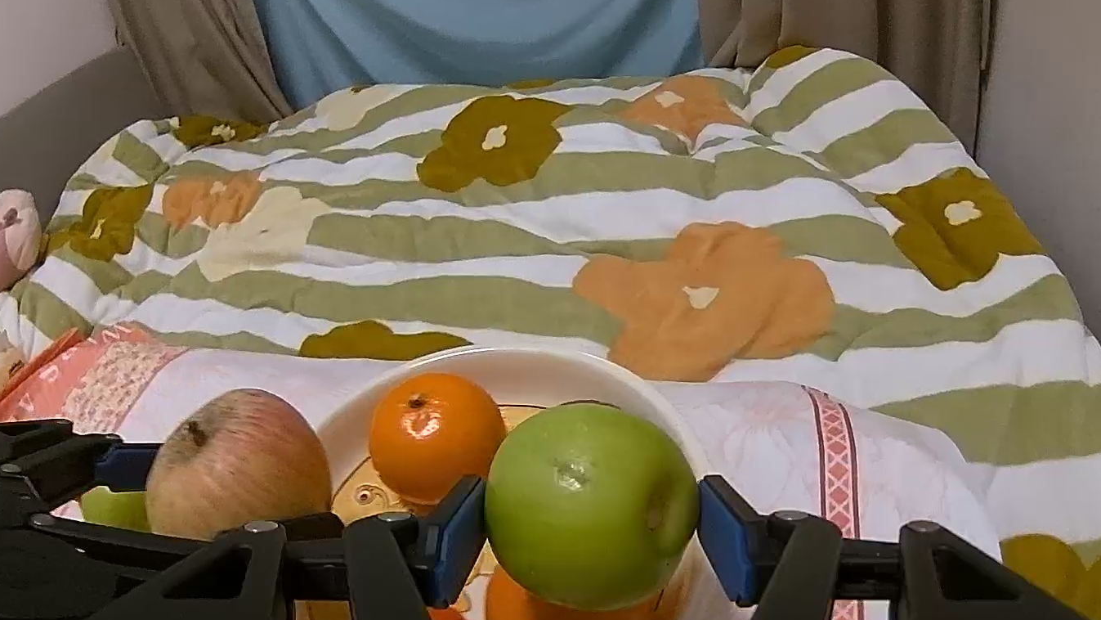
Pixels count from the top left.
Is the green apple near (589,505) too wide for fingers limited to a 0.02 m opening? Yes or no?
Yes

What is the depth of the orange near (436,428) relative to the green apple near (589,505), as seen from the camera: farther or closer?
Farther

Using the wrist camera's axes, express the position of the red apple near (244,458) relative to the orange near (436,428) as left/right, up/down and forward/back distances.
Left by 0.046 m, then down by 0.001 m, then back by 0.076 m

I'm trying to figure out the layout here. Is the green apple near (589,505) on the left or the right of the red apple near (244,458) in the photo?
Right

